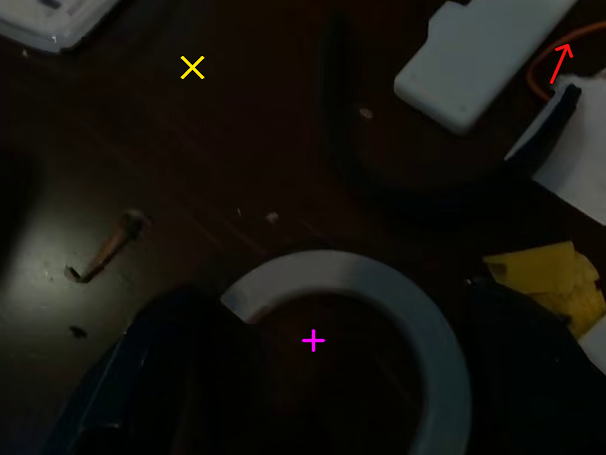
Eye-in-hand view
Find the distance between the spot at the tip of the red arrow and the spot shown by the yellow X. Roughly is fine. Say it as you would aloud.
One hundred four millimetres
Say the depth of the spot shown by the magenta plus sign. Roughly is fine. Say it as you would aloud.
One hundred two millimetres
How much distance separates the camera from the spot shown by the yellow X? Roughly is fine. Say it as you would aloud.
One hundred thirty-three millimetres
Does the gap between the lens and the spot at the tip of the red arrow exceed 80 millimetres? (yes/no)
Yes
